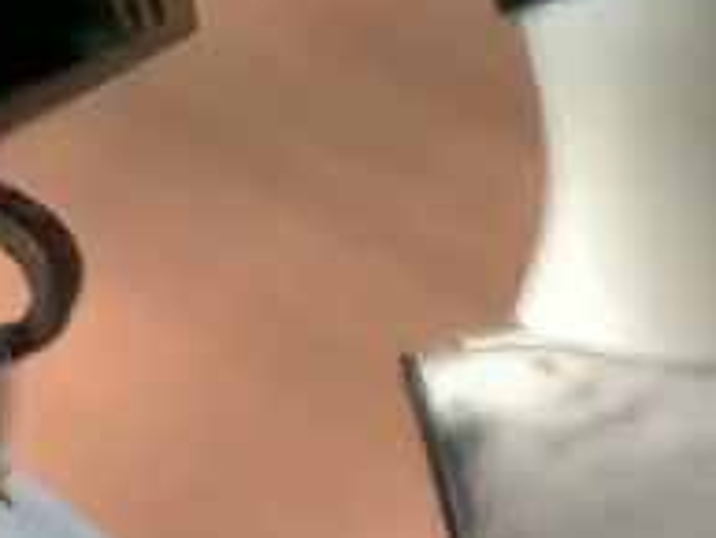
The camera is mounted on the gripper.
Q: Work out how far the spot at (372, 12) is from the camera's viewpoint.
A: 626 millimeters.
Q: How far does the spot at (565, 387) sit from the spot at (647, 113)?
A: 31 millimeters.
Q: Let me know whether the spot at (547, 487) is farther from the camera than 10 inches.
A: No.
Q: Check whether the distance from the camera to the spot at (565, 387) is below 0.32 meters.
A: Yes.
